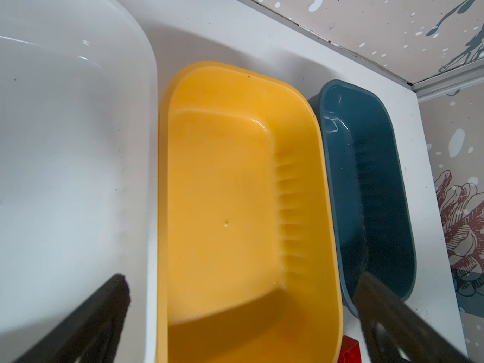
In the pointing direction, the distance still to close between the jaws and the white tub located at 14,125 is 9.0 centimeters.
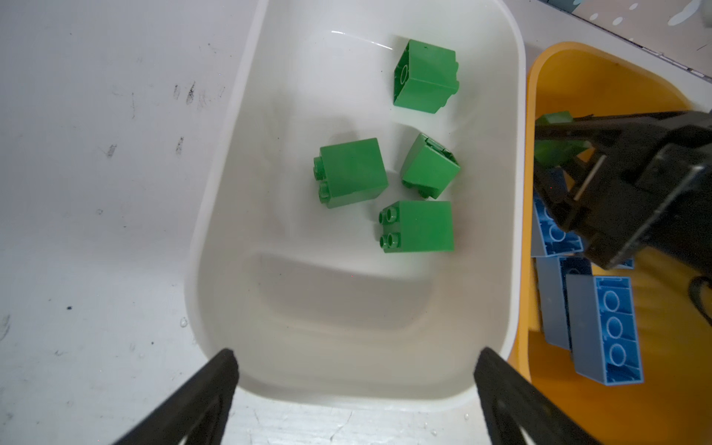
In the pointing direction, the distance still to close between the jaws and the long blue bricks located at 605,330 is 5.3 centimeters.
